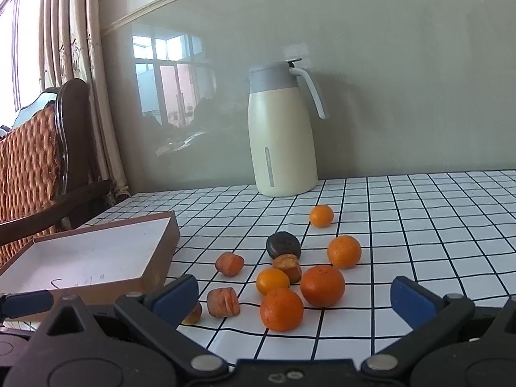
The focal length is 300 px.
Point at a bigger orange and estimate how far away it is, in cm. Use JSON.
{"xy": [321, 283], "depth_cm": 26.5}
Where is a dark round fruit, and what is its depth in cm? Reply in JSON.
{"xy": [279, 243], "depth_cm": 36.3}
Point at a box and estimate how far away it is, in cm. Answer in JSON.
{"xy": [97, 263], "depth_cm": 40.5}
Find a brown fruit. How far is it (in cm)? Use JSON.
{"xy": [221, 299], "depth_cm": 26.8}
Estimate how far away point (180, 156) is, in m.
0.79
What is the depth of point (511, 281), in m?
0.25
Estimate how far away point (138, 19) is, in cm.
66.8
